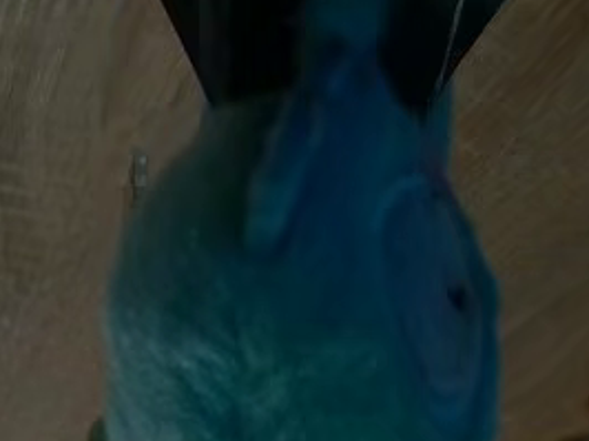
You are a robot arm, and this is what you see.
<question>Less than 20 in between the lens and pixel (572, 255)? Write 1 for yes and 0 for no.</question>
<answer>1</answer>
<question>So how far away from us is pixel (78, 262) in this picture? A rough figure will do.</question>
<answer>9 in</answer>
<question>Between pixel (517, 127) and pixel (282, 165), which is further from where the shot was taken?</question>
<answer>pixel (517, 127)</answer>
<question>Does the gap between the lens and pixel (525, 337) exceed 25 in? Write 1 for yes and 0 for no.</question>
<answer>0</answer>
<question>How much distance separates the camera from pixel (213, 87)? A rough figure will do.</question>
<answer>3 in</answer>
